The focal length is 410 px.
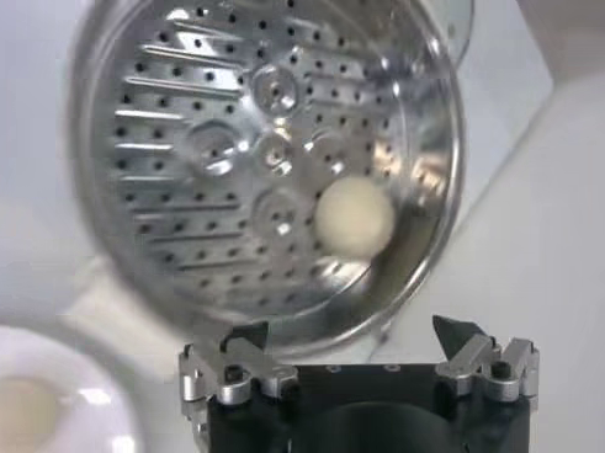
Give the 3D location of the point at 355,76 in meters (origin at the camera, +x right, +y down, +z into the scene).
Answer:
(0.049, -0.137, 0.372)

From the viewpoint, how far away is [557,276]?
0.486 meters

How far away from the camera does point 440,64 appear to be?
328 mm

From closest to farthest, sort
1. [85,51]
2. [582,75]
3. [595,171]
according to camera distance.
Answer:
[85,51]
[595,171]
[582,75]

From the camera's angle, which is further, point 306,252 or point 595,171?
point 595,171

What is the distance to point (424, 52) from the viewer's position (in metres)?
0.328

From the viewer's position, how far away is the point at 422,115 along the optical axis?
368 millimetres

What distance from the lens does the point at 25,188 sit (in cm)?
40.2

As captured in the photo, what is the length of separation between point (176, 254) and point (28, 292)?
192mm

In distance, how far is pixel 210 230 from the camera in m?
0.333

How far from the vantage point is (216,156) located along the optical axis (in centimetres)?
32.8

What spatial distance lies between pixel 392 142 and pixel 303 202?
0.353 ft

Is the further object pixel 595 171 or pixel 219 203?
pixel 595 171

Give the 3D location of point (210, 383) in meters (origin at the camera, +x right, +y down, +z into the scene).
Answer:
(-0.035, 0.060, 0.156)

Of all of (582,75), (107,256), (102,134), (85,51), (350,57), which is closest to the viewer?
(85,51)

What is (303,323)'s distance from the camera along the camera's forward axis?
1.145 feet

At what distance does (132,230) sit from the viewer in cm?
30.8

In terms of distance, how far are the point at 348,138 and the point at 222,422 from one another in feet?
0.939

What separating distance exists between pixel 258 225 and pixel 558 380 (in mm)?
355

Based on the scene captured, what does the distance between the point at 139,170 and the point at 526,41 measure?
0.687 meters

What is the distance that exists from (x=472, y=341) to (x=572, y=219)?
46.0 centimetres

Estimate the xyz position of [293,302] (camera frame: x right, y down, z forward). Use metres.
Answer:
(-0.007, 0.069, 0.369)

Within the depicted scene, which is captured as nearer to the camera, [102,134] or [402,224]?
[102,134]
